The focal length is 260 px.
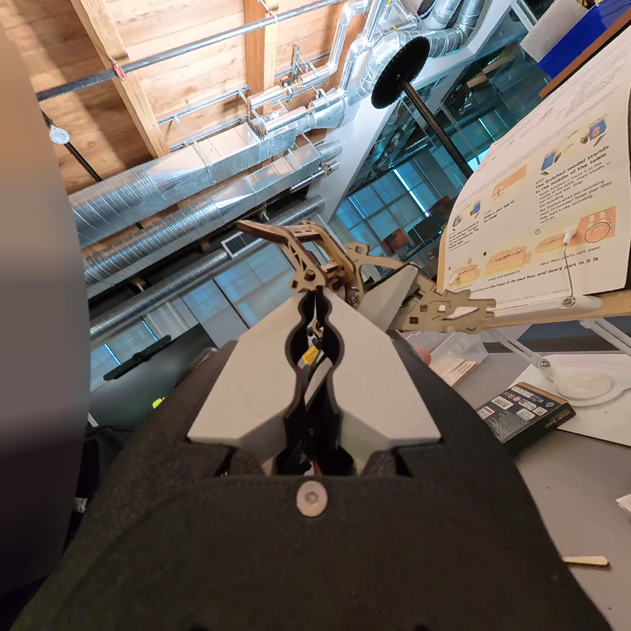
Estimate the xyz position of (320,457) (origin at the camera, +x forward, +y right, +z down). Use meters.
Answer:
(0.189, 0.004, 0.101)

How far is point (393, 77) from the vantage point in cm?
161.9

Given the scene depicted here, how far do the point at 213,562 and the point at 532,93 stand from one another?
4984 millimetres

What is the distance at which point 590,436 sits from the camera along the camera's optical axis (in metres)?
0.331

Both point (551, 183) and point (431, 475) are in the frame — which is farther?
point (551, 183)

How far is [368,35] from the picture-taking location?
98.63 inches

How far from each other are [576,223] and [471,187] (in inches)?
10.46

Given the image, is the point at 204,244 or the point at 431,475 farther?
the point at 204,244

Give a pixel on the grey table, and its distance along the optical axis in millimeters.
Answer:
(580, 484), 293 millimeters

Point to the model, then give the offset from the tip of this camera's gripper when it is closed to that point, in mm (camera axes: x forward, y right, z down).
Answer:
(307,259), offset (-37, -4, -9)

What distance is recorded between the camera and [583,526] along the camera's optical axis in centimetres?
26.1

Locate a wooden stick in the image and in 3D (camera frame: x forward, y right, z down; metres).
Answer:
(590, 561), at (0.234, 0.242, 0.217)

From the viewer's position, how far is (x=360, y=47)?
2.569 meters

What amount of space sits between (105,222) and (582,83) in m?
3.188

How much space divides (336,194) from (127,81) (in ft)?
11.216

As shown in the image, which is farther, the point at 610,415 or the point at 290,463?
the point at 610,415

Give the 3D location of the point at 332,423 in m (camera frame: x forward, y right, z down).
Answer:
(0.076, 0.005, 0.031)

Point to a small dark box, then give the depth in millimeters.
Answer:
[525, 414], 385 millimeters

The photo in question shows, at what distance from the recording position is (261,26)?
200.1 cm

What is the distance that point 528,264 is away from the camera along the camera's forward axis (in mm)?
356

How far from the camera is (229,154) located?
2.730m
